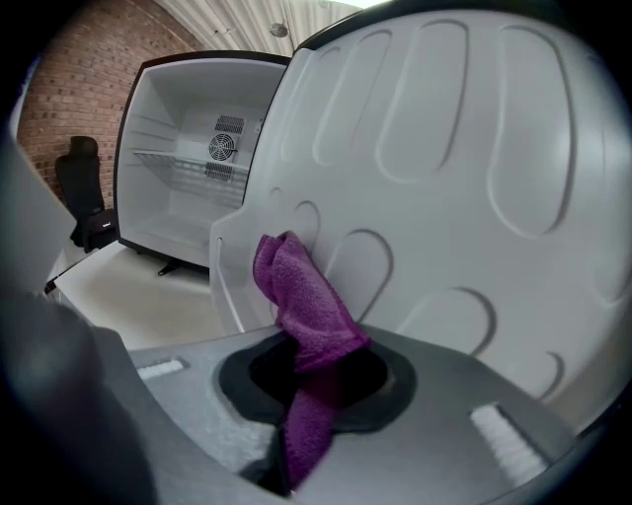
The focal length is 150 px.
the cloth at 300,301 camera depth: 9.1 cm.
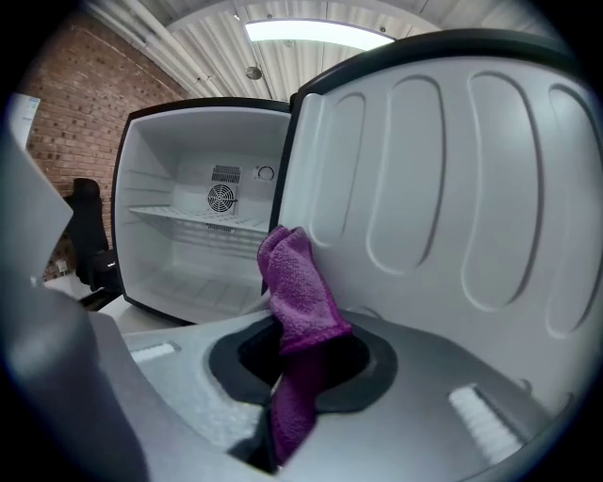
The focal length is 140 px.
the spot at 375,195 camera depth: 8.8 cm.
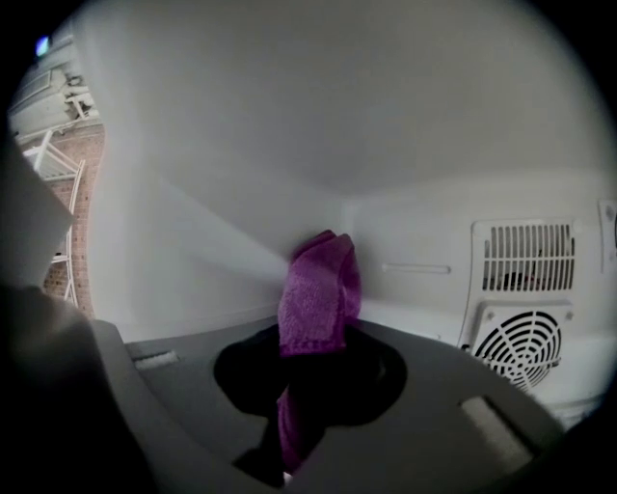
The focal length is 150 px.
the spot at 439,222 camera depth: 8.8 cm.
